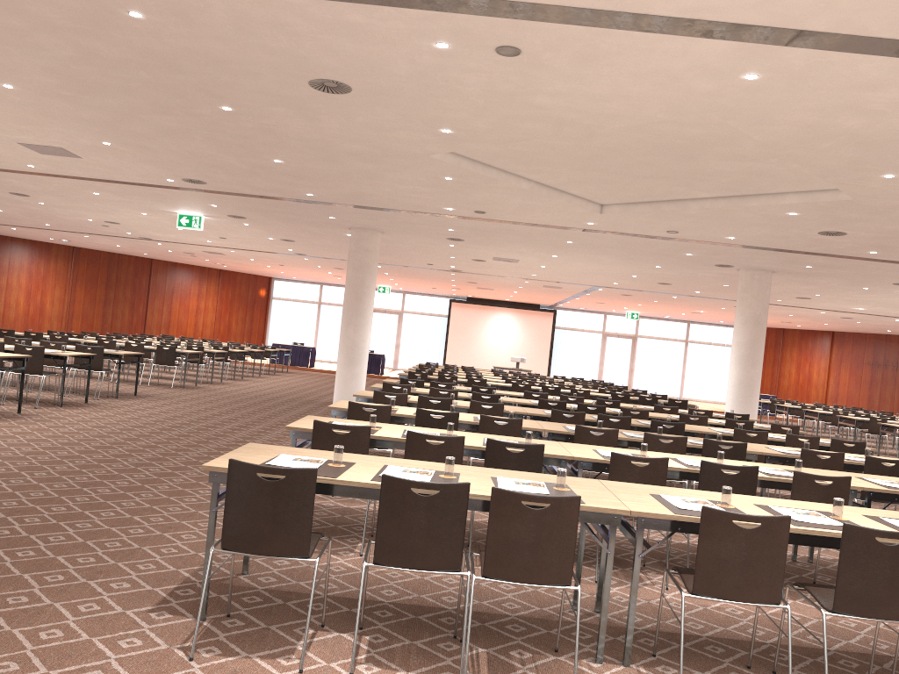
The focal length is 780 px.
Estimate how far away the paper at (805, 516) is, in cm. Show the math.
Opposite edges: (769, 506), (842, 525)
True size ~ 42.7 cm
Size in the image = sqrt((842 - 769)**2 + (525 - 506)**2) = 75 px
Distance = focal length * true size / size in the image = 780 * 42.7 / 75 = 444.1 cm
